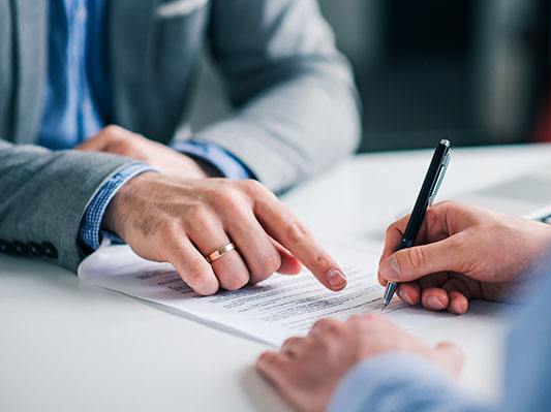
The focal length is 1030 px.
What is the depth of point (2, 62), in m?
1.05
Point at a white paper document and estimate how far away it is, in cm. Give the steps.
Pixel: (254, 302)
Endpoints: (81, 277), (471, 311)
Apparent size = sqrt((471 - 81)^2 + (311 - 277)^2) = 391 px
Actual size ≈ 29.1 cm
Distance from the camera = focal length * actual size / apparent size = 1030 * 29.1 / 391 = 76.7 cm
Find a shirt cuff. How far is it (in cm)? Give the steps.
Pixel: (103, 202)
Endpoints: (80, 241), (132, 164)
Apparent size = sqrt((132 - 80)^2 + (241 - 164)^2) = 93 px
Actual size ≈ 7.4 cm
Distance from the camera = focal length * actual size / apparent size = 1030 * 7.4 / 93 = 82.0 cm
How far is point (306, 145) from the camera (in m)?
1.10
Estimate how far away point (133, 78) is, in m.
1.19
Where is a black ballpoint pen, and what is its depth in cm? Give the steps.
Pixel: (423, 203)
Endpoints: (381, 309), (448, 141)
Apparent size = sqrt((448 - 381)^2 + (309 - 141)^2) = 181 px
Actual size ≈ 13.2 cm
Distance from the camera = focal length * actual size / apparent size = 1030 * 13.2 / 181 = 75.1 cm
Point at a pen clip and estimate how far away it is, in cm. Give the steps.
Pixel: (438, 179)
Endpoints: (428, 206), (449, 152)
Apparent size = sqrt((449 - 428)^2 + (206 - 152)^2) = 58 px
Actual size ≈ 4.2 cm
Distance from the camera = focal length * actual size / apparent size = 1030 * 4.2 / 58 = 74.6 cm
